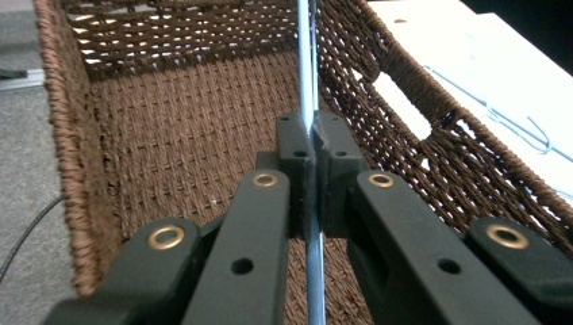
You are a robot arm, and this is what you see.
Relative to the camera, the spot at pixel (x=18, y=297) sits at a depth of 0.712 meters.
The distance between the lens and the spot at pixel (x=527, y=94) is 0.491 meters.
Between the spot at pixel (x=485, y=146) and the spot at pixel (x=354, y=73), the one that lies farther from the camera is the spot at pixel (x=354, y=73).
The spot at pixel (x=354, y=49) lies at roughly 0.307 meters from the camera.
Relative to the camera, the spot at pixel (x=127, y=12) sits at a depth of 0.273 meters.
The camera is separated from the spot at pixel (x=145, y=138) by 0.272 meters.
